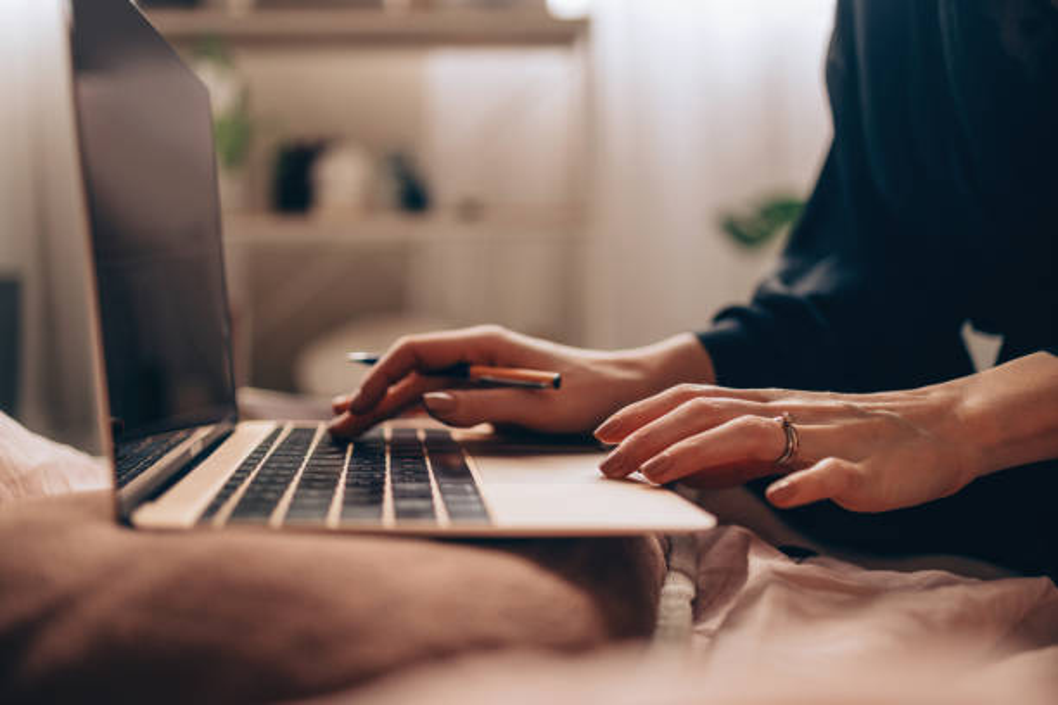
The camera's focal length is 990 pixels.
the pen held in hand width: 0.010 m
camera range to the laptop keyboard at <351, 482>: 0.404 m
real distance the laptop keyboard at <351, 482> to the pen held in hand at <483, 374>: 0.152 m
